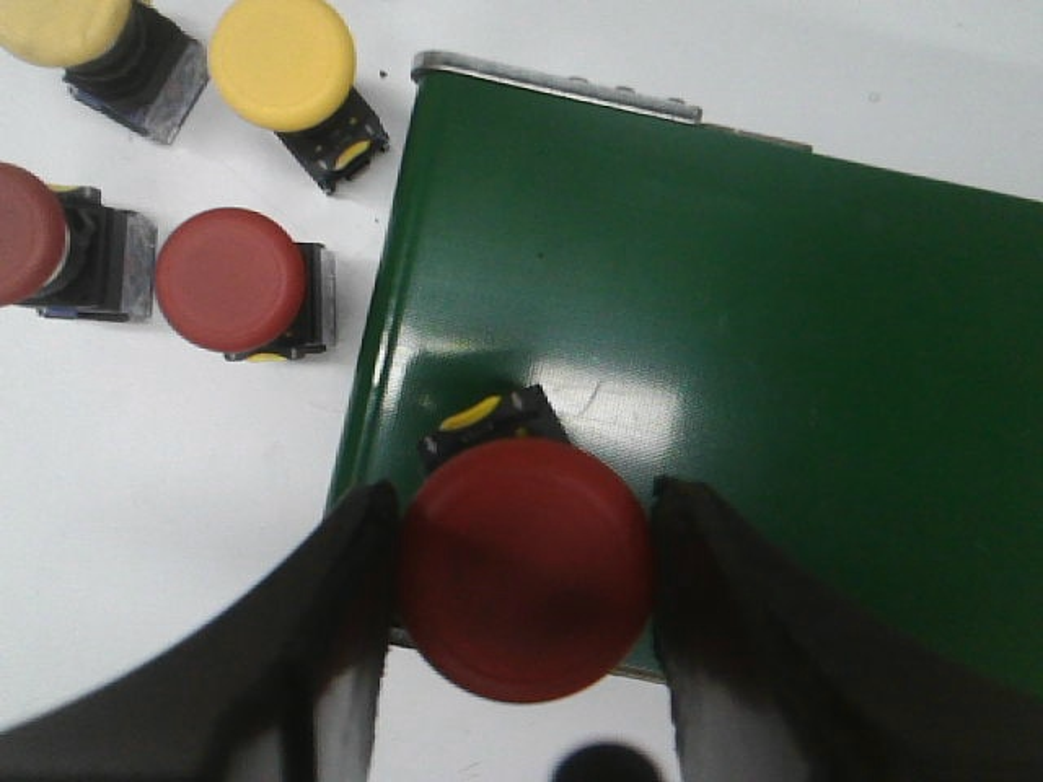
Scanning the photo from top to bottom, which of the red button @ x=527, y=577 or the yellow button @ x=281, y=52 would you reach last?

The red button

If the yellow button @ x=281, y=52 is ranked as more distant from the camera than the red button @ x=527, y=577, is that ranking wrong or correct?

Correct

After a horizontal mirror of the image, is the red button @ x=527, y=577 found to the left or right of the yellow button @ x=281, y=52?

Left

